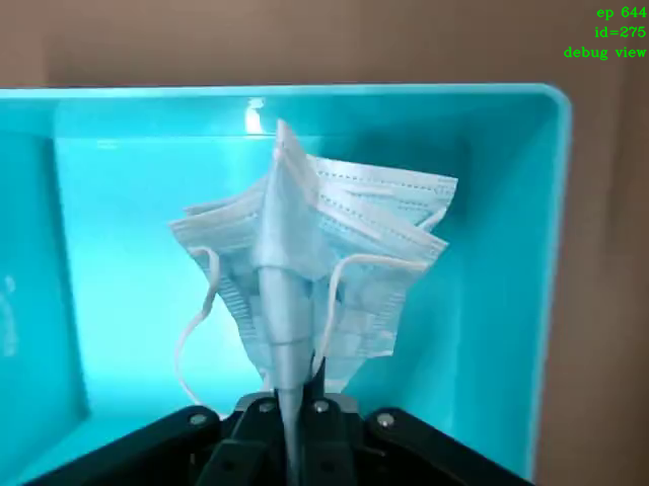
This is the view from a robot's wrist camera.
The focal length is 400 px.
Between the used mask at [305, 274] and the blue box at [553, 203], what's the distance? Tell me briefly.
Looks like 11.8 cm.

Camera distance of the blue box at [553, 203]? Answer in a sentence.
The camera is 17.2 cm from the blue box at [553, 203].

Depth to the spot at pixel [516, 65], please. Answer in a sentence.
The spot at pixel [516, 65] sits about 25.8 cm away.

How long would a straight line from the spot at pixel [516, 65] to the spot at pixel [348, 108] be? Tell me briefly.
Estimated: 13.6 cm.

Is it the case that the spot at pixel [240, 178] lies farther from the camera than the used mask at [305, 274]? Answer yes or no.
yes

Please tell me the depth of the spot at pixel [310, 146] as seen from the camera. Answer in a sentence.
I'd say 27.2 cm.

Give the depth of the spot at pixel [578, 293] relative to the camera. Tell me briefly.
About 28.2 cm from the camera.

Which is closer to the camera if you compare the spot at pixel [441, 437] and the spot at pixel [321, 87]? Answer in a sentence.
It's the spot at pixel [441, 437].

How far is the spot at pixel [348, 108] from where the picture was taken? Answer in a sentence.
The spot at pixel [348, 108] sits about 20.2 cm away.

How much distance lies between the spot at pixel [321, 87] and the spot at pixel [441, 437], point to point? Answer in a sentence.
My estimate is 14.7 cm.

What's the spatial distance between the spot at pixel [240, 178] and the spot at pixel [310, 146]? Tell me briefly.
~5.5 cm

